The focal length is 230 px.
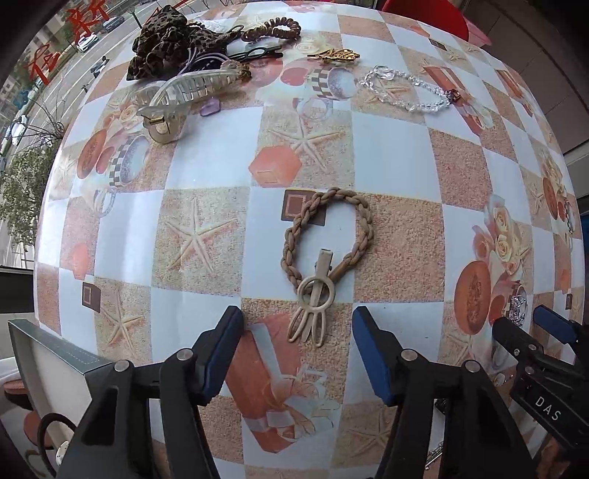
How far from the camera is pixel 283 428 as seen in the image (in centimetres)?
11.7

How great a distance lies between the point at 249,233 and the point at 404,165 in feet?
0.37

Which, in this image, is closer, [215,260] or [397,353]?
[397,353]

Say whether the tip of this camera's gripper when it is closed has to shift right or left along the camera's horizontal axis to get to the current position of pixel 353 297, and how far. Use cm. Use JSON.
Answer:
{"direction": "right", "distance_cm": 3.3}

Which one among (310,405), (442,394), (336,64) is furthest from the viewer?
(336,64)

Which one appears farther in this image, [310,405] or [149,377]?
[310,405]

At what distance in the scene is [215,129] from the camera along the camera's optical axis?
14.0 cm

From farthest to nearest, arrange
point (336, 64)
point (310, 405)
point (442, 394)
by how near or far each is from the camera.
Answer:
point (336, 64) > point (310, 405) > point (442, 394)

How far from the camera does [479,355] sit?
121 millimetres

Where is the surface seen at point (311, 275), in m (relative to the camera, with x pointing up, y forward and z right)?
(-0.013, 0.126, 0.008)

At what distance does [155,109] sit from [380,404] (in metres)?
0.25

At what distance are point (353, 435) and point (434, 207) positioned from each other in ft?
0.55

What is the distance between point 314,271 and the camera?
0.423 ft

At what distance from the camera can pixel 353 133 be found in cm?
14.0

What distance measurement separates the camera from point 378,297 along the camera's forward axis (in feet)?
0.42

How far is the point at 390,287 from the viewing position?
5.03 inches

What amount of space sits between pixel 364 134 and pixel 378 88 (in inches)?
2.34

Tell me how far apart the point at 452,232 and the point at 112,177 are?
26.7cm

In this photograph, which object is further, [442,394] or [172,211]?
[172,211]

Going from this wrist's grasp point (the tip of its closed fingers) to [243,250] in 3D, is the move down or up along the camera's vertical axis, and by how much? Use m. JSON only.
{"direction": "up", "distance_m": 0.036}

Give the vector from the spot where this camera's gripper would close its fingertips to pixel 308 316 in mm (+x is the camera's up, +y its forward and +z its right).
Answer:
(-1, -6, 7)

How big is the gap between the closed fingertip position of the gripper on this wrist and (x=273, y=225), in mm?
52

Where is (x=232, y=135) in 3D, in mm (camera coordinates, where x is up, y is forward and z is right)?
(82, 140, -45)

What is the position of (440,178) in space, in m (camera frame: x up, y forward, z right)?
(0.054, 0.136, 0.105)

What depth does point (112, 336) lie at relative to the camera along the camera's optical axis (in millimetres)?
122

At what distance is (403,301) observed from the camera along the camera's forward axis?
127 mm

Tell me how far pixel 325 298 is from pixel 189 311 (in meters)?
0.08
